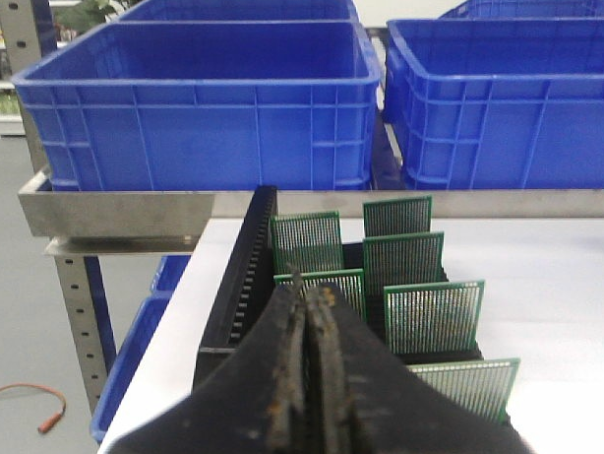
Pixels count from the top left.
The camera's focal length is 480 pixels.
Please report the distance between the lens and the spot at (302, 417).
Its depth is about 8.5 centimetres.
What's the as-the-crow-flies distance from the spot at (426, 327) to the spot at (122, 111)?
It's about 41.9 centimetres.
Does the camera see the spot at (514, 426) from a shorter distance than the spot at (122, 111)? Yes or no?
Yes.
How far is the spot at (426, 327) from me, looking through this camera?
Estimated at 32.6 centimetres.
